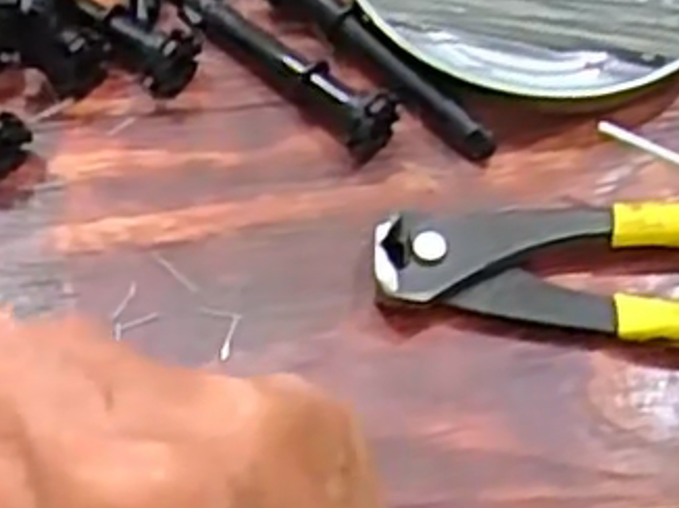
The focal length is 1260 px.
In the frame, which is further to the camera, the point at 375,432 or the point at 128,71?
the point at 128,71

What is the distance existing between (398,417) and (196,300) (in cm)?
7.0

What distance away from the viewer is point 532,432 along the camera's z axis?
36.0cm

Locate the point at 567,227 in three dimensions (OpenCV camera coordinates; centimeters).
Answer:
(6.8, -0.8, 37.8)

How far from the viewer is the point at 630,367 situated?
0.37m

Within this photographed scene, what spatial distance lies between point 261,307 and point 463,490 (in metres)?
0.08

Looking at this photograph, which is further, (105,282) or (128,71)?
(128,71)

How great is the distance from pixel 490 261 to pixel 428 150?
53 mm

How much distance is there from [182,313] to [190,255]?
0.069 ft

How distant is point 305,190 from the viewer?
0.40 metres

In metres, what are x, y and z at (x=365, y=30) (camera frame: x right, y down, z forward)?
(0.008, -0.073, 0.414)

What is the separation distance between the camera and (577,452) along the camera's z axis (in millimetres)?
358

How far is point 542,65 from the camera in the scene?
16.77 inches

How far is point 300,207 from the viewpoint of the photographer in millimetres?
396

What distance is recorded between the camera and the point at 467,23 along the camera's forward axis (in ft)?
1.41

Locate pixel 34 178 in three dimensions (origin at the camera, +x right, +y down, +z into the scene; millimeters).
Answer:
(-96, -24, 395)

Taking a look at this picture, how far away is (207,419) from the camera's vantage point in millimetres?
182

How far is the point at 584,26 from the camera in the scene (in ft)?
1.40

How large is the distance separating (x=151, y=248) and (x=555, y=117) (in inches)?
5.41

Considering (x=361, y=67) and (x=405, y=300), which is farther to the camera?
(x=361, y=67)

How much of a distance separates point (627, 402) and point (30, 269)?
0.18 m
